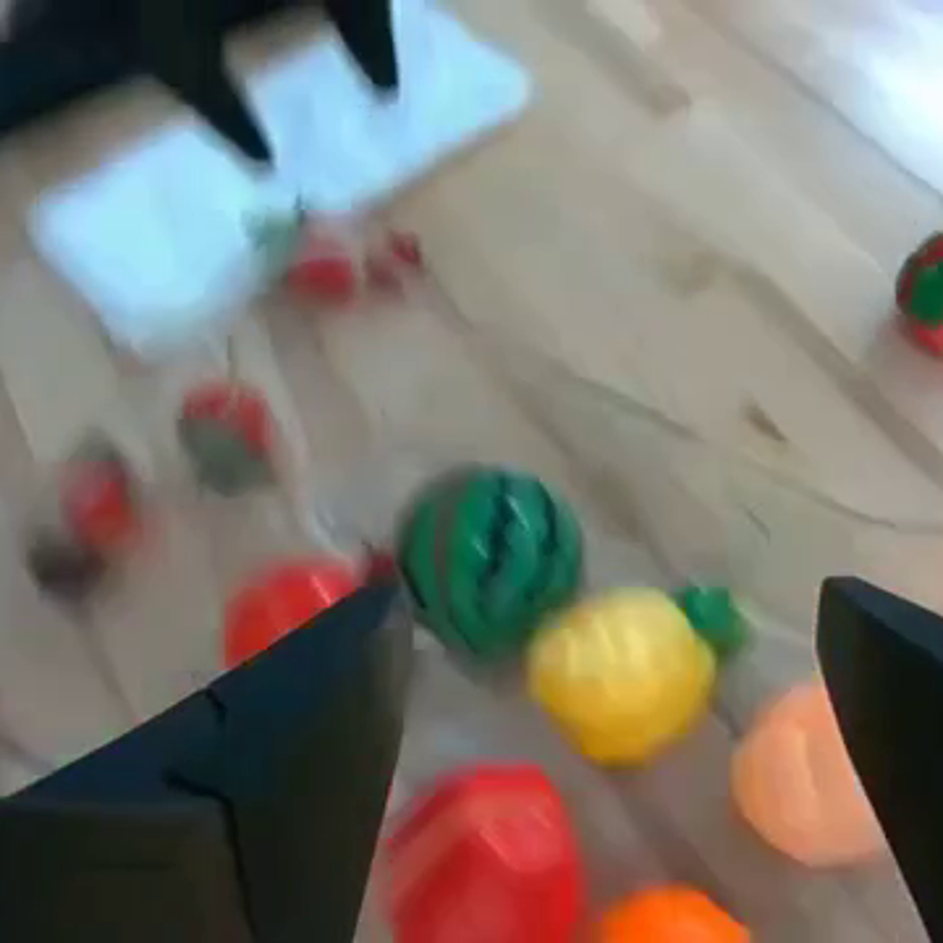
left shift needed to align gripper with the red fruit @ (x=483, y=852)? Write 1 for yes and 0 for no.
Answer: 1
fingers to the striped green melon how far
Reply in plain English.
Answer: 15.6 centimetres in a straight line.
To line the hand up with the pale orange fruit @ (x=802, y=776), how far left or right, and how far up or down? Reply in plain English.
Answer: About 5.7 centimetres to the right and 10.8 centimetres down.
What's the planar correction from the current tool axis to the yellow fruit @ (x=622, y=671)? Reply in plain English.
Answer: The alignment correction needed for the yellow fruit @ (x=622, y=671) in gripper coordinates is 0.8 centimetres to the right and 8.9 centimetres down.
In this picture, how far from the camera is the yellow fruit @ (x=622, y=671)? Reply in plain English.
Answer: The yellow fruit @ (x=622, y=671) sits about 25.2 centimetres away.
